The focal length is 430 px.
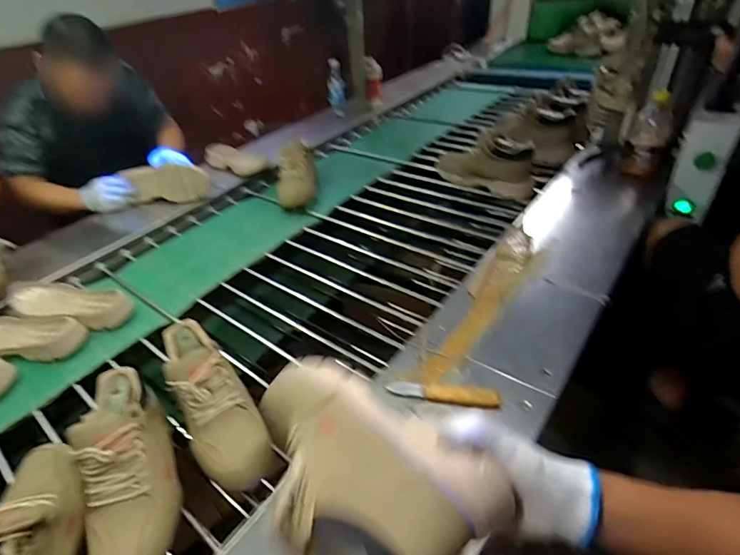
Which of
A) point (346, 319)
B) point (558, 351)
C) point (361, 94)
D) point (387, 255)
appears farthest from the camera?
point (361, 94)

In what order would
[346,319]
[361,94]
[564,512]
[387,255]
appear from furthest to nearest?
1. [361,94]
2. [387,255]
3. [346,319]
4. [564,512]

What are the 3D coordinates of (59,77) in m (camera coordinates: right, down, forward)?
(-0.967, -0.622, 1.267)

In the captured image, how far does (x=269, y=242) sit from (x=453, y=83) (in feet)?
5.090

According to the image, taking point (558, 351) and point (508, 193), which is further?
point (508, 193)

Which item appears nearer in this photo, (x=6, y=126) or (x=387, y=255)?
(x=387, y=255)

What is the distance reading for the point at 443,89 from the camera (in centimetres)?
216.3

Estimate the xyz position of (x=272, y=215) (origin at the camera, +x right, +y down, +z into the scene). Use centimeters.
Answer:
(-27.4, -17.4, 117.9)

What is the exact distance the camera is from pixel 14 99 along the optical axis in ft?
3.996

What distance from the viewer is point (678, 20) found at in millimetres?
1040

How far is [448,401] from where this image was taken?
25.35 inches

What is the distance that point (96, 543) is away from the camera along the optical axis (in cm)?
48.3

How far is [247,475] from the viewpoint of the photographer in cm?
56.9

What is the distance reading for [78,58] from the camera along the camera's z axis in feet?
4.194

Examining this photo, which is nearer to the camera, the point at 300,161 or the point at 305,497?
the point at 305,497

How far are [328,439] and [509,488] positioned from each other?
0.161 metres

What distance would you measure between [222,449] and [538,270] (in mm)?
671

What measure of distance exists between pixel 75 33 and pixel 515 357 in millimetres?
1526

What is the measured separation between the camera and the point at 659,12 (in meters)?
1.031

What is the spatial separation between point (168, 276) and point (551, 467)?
0.868m

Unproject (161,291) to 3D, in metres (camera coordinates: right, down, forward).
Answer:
(-0.471, 0.032, 0.933)

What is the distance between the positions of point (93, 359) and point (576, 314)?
902 mm

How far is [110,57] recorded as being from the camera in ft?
4.381
